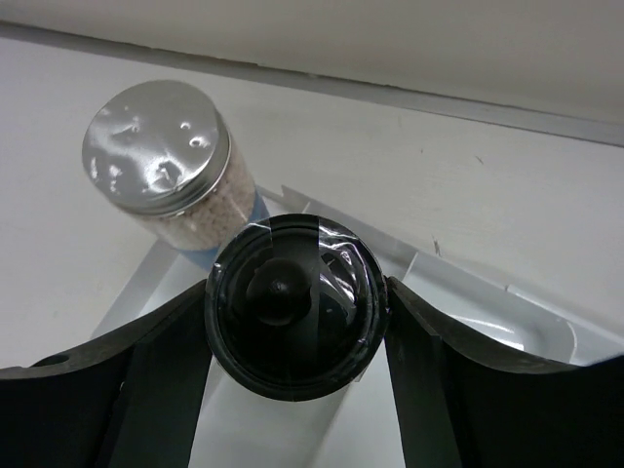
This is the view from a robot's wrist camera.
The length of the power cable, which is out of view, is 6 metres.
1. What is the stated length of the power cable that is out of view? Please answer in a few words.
6 metres
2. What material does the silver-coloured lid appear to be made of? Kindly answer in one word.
Metal
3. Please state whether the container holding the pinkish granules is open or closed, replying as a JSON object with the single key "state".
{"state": "closed"}
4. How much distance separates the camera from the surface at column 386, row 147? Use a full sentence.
The picture puts the surface at column 386, row 147 at a depth of 31.4 centimetres.
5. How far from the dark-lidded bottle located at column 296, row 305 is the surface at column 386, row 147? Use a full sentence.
The straight-line distance between the surface at column 386, row 147 and the dark-lidded bottle located at column 296, row 305 is 22.8 centimetres.
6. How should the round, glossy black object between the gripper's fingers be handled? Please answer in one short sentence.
It should be gripped firmly but gently from both sides, as its smooth surface may be slippery.
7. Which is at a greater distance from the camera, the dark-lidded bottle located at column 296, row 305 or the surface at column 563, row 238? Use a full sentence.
Between the dark-lidded bottle located at column 296, row 305 and the surface at column 563, row 238, the one lying at greater depth is the surface at column 563, row 238.
